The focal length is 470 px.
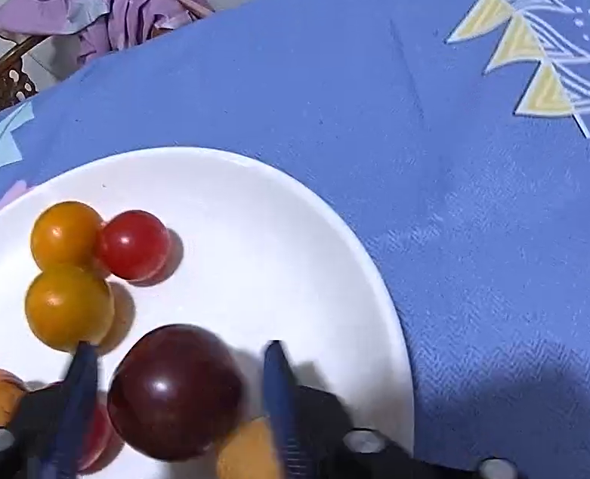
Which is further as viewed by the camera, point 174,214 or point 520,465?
point 174,214

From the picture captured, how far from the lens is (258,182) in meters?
0.17

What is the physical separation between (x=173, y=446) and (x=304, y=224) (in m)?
0.08

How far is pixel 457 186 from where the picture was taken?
7.39 inches

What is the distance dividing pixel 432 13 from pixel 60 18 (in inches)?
32.77

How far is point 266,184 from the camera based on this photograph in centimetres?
17.1

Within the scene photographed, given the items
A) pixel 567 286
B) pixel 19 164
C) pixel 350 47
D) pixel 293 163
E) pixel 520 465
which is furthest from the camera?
pixel 19 164

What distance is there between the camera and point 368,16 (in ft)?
0.94

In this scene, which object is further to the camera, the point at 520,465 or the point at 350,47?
the point at 350,47

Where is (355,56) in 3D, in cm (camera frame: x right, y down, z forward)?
(4.0, -10.7, 26.1)

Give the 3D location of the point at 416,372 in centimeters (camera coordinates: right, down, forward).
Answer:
(4.2, 4.3, 14.7)

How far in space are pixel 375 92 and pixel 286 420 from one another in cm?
19.2

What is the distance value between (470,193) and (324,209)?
0.236ft

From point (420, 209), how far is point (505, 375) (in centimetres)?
7.6

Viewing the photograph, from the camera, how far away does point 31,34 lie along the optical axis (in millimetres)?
810

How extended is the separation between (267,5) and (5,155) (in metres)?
0.24

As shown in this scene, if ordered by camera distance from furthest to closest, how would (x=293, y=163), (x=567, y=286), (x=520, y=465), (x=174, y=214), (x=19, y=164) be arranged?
1. (x=19, y=164)
2. (x=293, y=163)
3. (x=174, y=214)
4. (x=567, y=286)
5. (x=520, y=465)

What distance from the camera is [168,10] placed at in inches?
26.37

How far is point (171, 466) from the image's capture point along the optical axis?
139 millimetres

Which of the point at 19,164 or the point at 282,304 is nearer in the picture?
the point at 282,304

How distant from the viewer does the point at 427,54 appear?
0.25 m

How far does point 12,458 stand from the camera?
2.48 inches

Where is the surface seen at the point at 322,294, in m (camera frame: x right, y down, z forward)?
(0.009, 0.017, 0.149)
